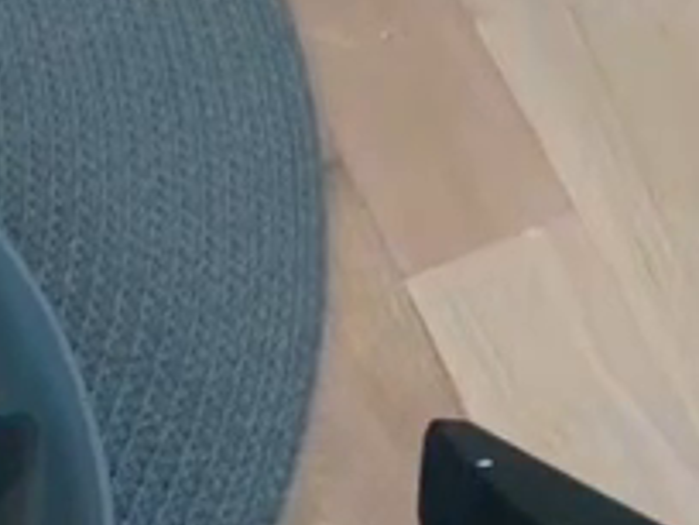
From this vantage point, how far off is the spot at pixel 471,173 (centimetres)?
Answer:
27.1 cm
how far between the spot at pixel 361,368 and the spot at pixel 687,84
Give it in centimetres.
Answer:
11.9 cm
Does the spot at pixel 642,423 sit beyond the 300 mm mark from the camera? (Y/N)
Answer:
N
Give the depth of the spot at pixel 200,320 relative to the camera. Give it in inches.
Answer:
9.2 in
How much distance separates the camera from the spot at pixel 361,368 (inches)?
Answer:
9.6 in
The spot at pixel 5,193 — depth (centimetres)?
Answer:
22.9 cm
